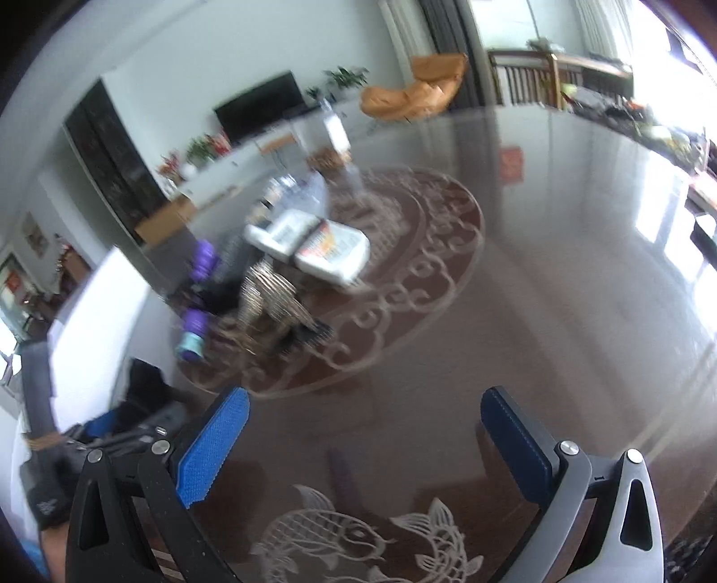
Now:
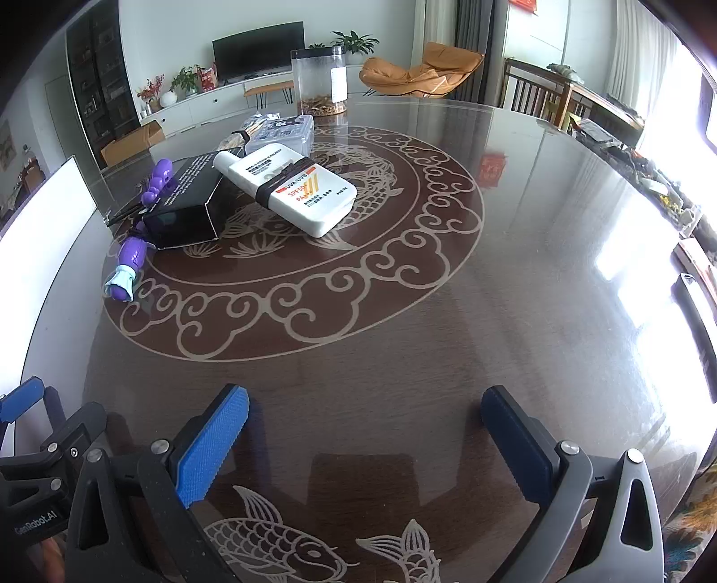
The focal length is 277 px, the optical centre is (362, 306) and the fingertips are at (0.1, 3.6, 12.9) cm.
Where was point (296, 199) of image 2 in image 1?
[318, 257]
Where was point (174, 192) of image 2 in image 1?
[219, 268]
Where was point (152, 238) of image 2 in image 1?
[208, 308]
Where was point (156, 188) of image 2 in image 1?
[202, 267]
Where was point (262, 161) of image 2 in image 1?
[284, 229]
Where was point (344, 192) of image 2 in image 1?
[356, 241]
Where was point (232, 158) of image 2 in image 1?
[259, 233]
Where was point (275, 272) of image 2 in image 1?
[314, 320]
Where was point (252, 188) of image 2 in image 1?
[281, 255]
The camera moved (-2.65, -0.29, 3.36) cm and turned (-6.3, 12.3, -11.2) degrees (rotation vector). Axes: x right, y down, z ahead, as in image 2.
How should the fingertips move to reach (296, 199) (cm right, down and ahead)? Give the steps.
Same point in image 1: (318, 257)
Lens distortion: too large to triangulate
Depth by eye ≈ 17.3 cm
Right of the camera ≈ -4.4 cm
Down from the camera ≈ -7.2 cm
Offset = (right, down, depth) − fingertips = (-4.4, -7.2, 17.3) − (0.1, 3.6, 12.9) = (-4.5, -10.8, 4.4) cm
Between the fingers? no
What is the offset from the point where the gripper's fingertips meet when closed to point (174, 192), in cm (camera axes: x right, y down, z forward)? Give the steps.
Same point in image 1: (219, 268)
Lens distortion: too large to triangulate
Depth by eye ≈ 17.0 cm
Right of the camera ≈ -15.0 cm
Down from the camera ≈ -9.2 cm
Offset = (right, down, depth) − fingertips = (-15.0, -9.2, 17.0) − (0.1, 3.6, 12.9) = (-15.1, -12.8, 4.1) cm
Between the fingers? no
